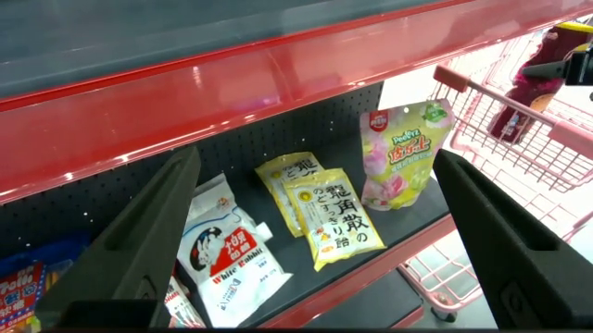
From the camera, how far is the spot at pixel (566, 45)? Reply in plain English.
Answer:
From the lens, the spot at pixel (566, 45) is about 481 millimetres away.
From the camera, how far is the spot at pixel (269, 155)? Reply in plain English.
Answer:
From the lens, the spot at pixel (269, 155) is about 649 millimetres away.
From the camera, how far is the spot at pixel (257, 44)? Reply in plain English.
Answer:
From the lens, the spot at pixel (257, 44) is about 158 millimetres away.
